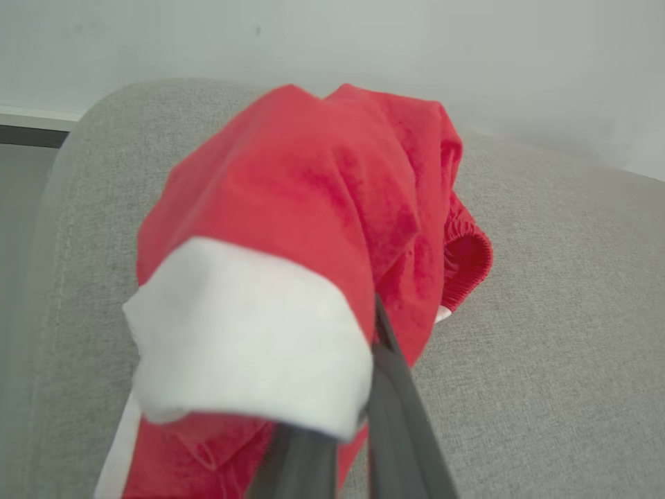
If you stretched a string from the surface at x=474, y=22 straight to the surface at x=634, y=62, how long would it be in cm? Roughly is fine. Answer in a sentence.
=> It's about 26 cm.
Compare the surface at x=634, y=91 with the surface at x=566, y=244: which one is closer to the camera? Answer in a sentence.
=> That's the surface at x=566, y=244.
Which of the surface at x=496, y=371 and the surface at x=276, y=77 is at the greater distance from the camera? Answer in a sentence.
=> The surface at x=276, y=77, it's more distant.
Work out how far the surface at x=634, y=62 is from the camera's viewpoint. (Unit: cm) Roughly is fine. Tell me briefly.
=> Close to 46 cm.
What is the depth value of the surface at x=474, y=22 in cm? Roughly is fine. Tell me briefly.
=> Close to 42 cm.
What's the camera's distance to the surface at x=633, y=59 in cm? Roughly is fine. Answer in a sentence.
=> The depth is 46 cm.
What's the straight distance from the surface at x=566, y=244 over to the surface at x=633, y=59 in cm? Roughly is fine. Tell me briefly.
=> Roughly 45 cm.
